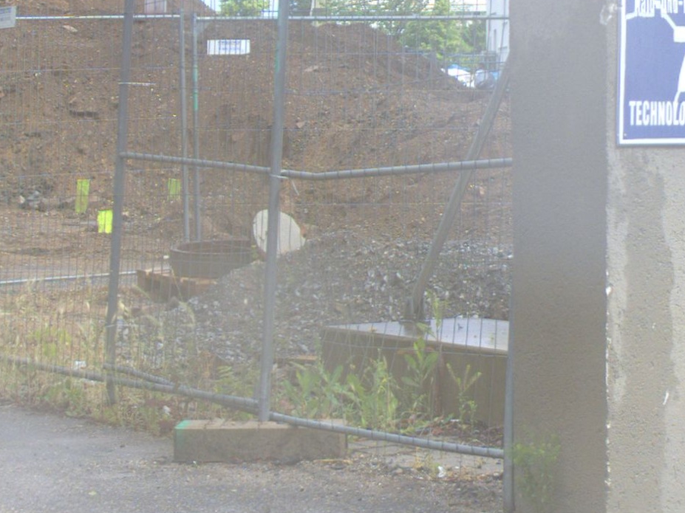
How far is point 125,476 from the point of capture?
8.84 metres

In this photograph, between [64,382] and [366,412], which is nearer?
[366,412]

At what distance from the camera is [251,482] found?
8.59 meters

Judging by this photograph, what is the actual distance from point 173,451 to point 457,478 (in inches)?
56.1

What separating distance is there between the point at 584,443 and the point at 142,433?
2.92 metres

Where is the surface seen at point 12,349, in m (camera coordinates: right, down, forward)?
(-1.50, 0.42, 11.48)

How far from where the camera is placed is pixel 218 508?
813cm

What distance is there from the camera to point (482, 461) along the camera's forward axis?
8880 millimetres

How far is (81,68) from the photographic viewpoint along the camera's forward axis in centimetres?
3135

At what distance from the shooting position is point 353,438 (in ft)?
29.8

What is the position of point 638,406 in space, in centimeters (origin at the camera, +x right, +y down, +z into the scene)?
(85, 43, 726)

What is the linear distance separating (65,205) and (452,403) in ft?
60.7

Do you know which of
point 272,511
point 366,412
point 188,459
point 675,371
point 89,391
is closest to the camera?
point 675,371

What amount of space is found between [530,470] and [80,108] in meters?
22.4

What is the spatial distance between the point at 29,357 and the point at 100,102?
19372 mm

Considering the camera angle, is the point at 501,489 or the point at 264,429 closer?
the point at 501,489

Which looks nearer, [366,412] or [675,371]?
[675,371]

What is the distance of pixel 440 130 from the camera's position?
27.2m

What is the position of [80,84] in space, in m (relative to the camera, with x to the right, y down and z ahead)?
(-3.22, -2.10, 31.09)

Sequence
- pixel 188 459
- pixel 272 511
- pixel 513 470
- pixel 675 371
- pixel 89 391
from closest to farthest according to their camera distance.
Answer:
pixel 675 371
pixel 272 511
pixel 513 470
pixel 188 459
pixel 89 391

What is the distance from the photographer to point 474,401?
9.98 meters

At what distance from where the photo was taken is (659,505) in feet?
24.1

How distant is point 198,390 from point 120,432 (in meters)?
0.40
